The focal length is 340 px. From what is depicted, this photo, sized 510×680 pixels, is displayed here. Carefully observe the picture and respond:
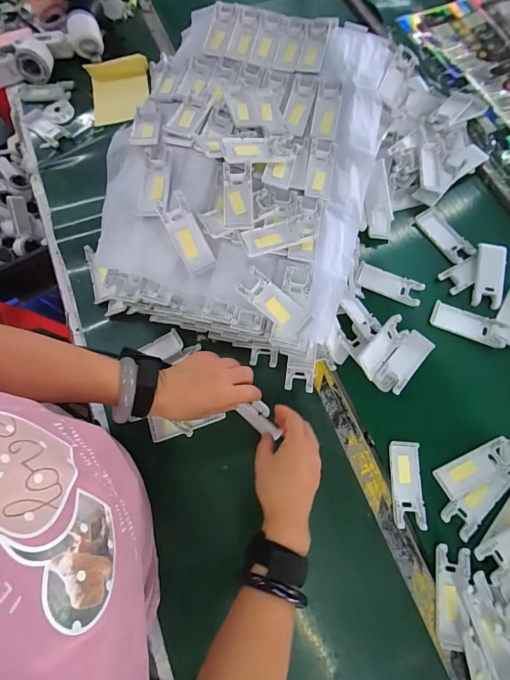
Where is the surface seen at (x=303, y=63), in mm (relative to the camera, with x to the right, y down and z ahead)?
(78, -448, 547)

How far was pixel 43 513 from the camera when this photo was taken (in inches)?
7.81

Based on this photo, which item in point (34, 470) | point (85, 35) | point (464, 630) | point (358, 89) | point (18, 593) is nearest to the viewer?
point (18, 593)

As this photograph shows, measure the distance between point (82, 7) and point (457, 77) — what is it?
77.7 cm

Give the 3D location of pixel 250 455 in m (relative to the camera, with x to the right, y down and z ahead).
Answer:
(-0.007, 0.160, 0.468)

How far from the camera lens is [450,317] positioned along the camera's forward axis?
1.717 feet

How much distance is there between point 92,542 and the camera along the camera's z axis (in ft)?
0.675

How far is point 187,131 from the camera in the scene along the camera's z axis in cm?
47.7

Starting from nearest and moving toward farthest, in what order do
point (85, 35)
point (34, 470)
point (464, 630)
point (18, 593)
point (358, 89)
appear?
point (18, 593)
point (34, 470)
point (464, 630)
point (358, 89)
point (85, 35)

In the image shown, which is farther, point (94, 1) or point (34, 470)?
point (94, 1)

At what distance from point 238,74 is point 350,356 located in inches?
19.29

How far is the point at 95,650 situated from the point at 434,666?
427 mm

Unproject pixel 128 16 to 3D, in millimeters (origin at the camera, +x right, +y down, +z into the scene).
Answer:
(-282, -722, 755)

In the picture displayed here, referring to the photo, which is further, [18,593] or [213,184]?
[213,184]

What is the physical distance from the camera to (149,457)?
0.470 meters

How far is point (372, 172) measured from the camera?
0.529m

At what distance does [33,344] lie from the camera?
0.322 metres

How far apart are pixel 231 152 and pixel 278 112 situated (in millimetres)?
138

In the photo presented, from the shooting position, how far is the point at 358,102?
1.743 feet

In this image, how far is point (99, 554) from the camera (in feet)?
0.674

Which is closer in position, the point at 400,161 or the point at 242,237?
the point at 242,237

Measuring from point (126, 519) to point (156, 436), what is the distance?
226 millimetres

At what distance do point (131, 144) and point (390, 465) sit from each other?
58.0cm
